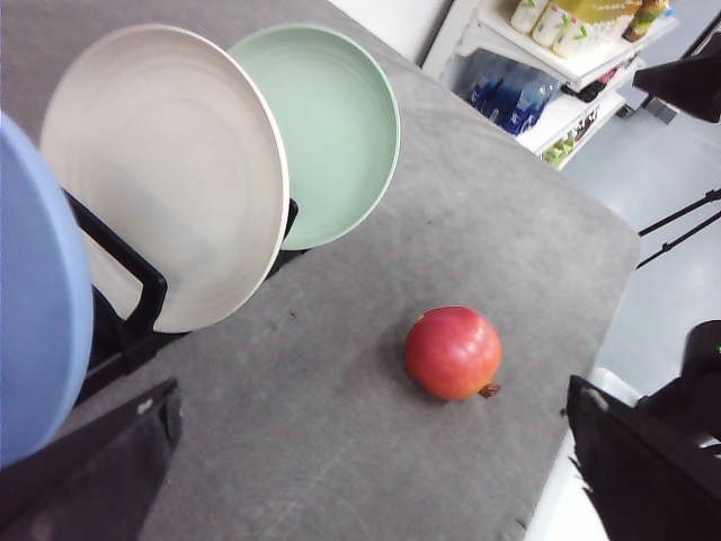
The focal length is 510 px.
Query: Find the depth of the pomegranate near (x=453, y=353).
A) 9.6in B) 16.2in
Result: B
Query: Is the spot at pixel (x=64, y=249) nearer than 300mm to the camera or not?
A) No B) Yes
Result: B
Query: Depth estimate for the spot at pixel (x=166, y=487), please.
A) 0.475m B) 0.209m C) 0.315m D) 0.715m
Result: C
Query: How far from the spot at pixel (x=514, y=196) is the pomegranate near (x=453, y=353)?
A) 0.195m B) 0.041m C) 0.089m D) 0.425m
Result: D
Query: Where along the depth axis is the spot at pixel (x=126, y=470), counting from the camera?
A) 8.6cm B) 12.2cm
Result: A
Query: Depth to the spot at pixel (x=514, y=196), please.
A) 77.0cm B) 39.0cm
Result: A
